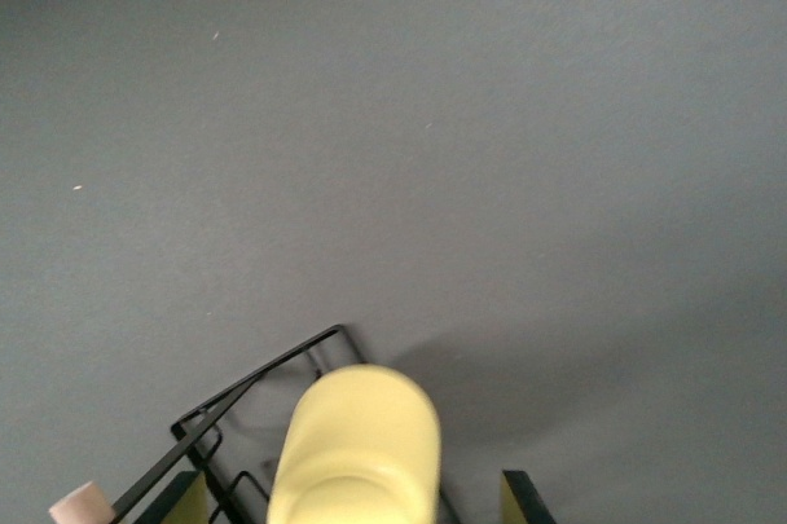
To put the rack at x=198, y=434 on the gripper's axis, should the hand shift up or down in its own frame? down
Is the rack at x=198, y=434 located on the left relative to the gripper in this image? Yep.
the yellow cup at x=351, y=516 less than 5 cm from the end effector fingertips Yep.
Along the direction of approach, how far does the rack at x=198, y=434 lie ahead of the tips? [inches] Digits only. 6.3
